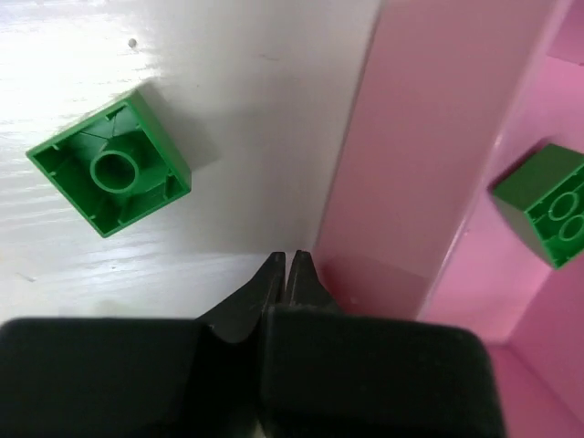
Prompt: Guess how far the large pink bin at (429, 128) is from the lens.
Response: 93 mm

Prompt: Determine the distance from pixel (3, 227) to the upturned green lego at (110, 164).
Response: 50 mm

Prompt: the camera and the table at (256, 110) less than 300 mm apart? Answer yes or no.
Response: yes

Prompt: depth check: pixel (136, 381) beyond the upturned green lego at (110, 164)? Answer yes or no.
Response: no

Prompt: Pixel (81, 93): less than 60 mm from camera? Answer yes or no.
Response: no

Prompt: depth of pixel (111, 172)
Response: 108 mm

